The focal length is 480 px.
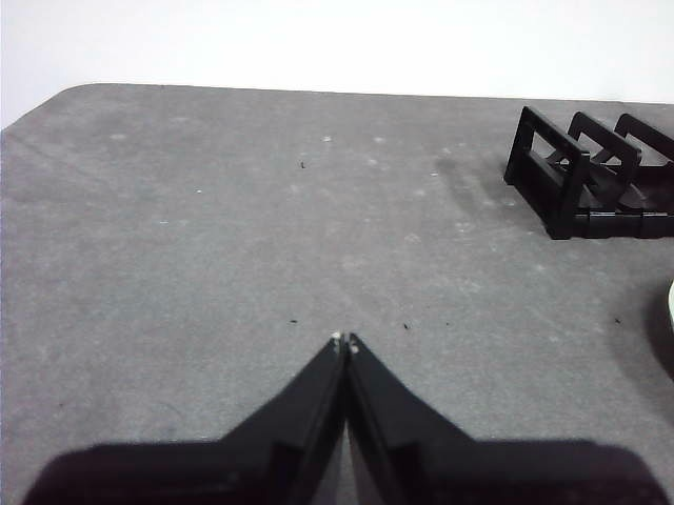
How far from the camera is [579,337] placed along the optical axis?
31.1cm

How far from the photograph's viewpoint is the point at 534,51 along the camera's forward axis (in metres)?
0.746

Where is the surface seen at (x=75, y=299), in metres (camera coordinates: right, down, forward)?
(-0.176, 0.030, 0.315)

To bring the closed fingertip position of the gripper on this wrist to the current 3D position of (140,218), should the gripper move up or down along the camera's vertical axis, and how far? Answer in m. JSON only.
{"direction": "up", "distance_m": 0.056}

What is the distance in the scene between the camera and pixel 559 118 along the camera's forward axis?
0.697 metres

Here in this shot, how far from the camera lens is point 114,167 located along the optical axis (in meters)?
0.480

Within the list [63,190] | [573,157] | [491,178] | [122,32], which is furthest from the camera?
[122,32]

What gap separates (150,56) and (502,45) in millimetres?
529

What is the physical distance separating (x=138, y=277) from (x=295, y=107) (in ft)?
1.329

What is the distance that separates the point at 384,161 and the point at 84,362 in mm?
362

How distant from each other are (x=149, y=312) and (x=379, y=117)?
450 millimetres

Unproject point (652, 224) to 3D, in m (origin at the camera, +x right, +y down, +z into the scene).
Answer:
(0.266, -0.025, 0.415)

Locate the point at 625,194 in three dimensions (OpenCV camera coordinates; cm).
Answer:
(25.1, -5.3, 43.2)

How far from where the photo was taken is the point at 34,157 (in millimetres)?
493

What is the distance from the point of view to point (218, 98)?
689 millimetres

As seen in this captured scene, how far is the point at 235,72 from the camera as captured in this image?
0.725 metres

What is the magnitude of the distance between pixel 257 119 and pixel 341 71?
189 millimetres

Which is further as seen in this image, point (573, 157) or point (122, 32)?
point (122, 32)

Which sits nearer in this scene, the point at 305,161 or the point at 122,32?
the point at 305,161

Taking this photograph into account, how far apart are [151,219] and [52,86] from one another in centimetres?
47.3

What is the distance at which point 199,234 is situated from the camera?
15.23 inches

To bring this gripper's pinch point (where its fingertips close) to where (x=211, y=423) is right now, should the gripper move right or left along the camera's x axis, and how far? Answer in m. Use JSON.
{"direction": "left", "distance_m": 0.068}

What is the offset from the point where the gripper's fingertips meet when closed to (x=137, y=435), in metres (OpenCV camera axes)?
(-0.102, 0.063, 0.104)

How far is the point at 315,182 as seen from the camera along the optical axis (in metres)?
0.476

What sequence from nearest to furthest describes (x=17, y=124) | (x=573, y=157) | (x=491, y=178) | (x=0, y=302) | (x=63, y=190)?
(x=0, y=302)
(x=573, y=157)
(x=63, y=190)
(x=491, y=178)
(x=17, y=124)

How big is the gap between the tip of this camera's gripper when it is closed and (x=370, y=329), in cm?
17.6

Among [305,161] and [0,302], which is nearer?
[0,302]
